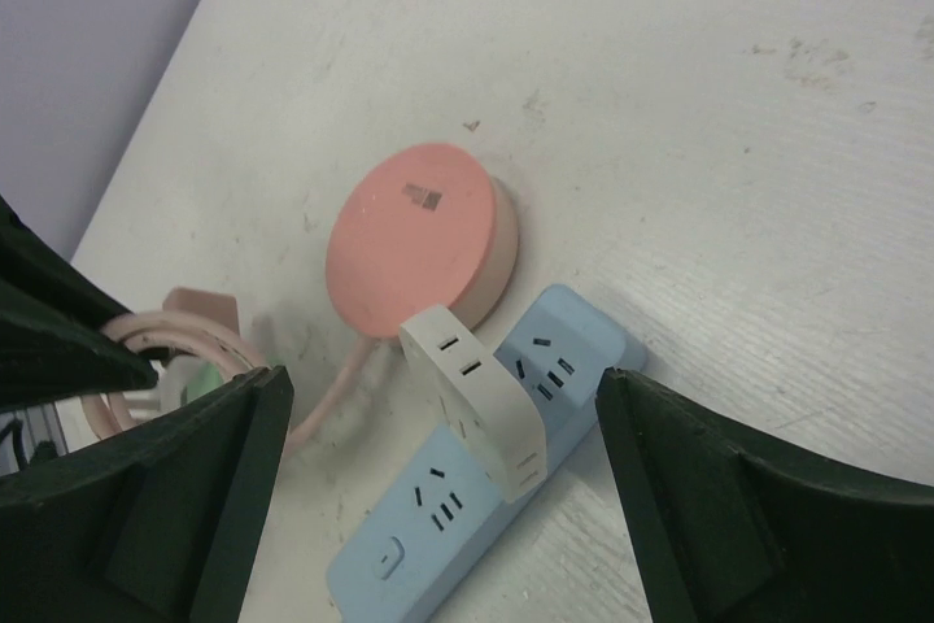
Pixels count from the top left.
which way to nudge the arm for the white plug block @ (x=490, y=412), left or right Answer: right
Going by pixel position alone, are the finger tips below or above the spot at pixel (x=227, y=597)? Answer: above
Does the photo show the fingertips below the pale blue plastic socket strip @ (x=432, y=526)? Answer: no
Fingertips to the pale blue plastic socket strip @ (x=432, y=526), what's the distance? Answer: 10.2 centimetres
